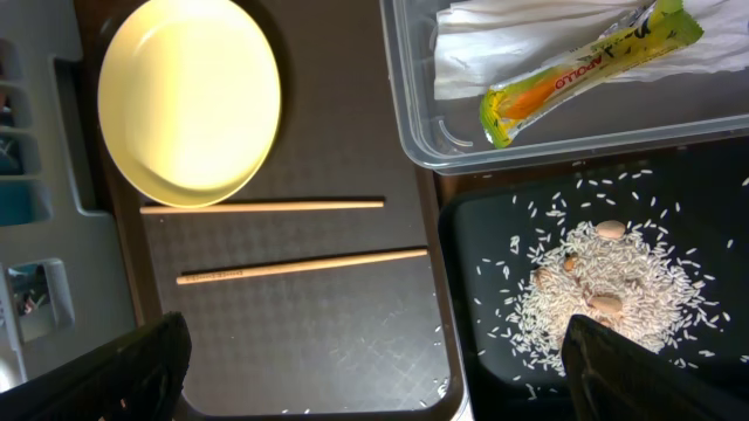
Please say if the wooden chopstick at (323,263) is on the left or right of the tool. Left
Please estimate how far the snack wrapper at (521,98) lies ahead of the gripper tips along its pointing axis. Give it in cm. Approximately 19.4 centimetres
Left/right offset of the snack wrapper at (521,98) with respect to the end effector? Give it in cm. 10.1 centimetres right
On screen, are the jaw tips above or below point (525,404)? Above
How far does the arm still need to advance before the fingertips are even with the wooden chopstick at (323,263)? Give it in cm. Approximately 20.5 centimetres
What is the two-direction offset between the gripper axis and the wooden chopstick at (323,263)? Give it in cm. 4.2 centimetres left and 10.7 centimetres down
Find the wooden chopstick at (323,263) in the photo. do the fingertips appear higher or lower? Lower
